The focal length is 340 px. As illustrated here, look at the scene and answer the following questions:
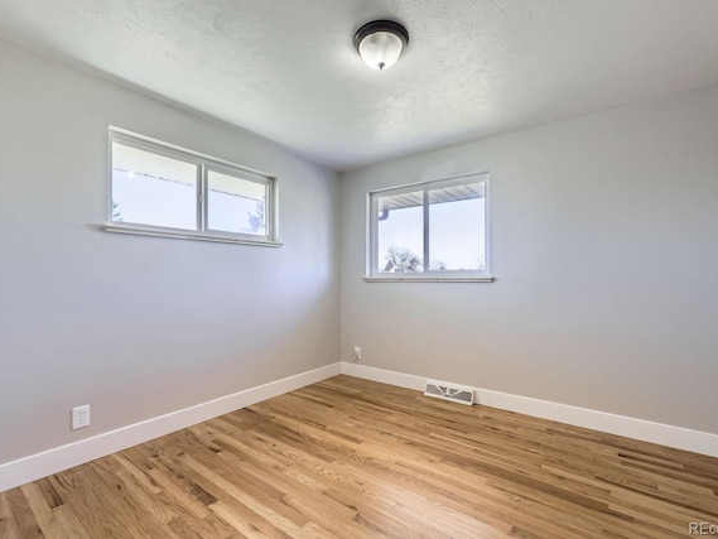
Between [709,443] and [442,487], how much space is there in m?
1.77

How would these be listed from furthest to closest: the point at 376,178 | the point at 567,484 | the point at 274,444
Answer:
the point at 376,178, the point at 274,444, the point at 567,484

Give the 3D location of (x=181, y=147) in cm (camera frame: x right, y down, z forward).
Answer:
(-131, -91, 255)

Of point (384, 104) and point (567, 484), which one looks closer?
point (567, 484)

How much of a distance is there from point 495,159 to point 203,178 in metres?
2.45

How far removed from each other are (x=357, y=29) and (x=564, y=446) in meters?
2.75

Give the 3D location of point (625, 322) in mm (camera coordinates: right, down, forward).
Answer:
(1879, 372, 2360)

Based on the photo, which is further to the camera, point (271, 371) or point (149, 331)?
point (271, 371)

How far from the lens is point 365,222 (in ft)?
12.5

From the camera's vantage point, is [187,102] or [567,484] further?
[187,102]

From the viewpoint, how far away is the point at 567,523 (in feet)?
4.93

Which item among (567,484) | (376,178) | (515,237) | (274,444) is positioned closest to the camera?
(567,484)

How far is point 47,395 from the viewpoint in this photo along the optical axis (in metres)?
1.94

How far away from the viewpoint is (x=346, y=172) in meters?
3.98

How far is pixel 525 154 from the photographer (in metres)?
2.79

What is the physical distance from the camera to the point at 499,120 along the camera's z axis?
2636mm

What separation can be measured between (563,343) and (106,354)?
3.18 meters

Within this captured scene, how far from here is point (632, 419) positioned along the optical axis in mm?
2314

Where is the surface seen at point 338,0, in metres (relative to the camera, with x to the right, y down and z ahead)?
(-0.09, -1.19, 1.51)

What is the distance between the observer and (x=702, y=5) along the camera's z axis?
150cm

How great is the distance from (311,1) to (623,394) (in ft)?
10.0

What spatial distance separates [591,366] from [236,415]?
2746mm

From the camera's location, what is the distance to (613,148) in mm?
2413
